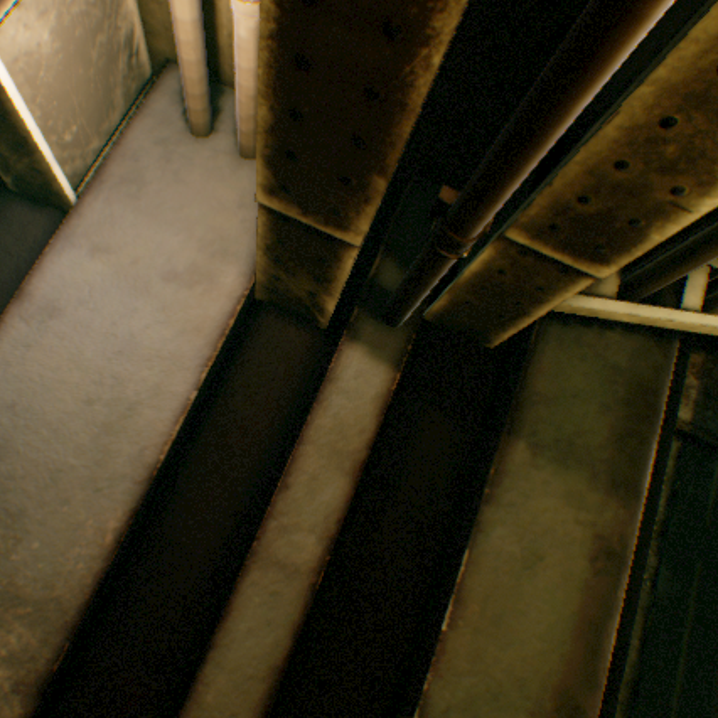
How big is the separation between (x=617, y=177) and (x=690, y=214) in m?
0.40

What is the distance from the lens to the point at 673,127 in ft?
7.52

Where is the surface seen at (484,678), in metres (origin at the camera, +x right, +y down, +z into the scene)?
(0.84, 2.19, 3.81)

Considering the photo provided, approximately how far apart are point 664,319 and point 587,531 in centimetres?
170

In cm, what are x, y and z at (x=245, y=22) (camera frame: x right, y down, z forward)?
(-71, -205, 322)

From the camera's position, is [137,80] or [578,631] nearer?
[578,631]

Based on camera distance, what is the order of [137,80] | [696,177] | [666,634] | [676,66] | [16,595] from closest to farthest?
[676,66] → [696,177] → [16,595] → [137,80] → [666,634]

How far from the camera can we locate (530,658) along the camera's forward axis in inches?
154

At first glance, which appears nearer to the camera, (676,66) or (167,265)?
(676,66)

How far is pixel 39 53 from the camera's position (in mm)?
3320

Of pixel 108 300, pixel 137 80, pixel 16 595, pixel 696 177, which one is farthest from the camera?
pixel 137 80

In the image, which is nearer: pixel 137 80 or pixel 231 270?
pixel 231 270

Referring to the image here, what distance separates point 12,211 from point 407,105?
389 cm

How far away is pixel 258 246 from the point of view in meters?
3.65

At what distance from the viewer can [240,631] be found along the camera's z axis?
140 inches

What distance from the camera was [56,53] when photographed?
3.47m

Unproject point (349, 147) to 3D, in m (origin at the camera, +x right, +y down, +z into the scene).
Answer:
(-0.05, -0.93, 2.37)

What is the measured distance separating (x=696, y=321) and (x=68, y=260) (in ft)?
15.8

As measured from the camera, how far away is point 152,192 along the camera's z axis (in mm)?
4259

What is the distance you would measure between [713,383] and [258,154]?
5.31 metres

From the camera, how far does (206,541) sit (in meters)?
4.00

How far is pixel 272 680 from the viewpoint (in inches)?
139

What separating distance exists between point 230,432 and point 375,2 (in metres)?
3.24
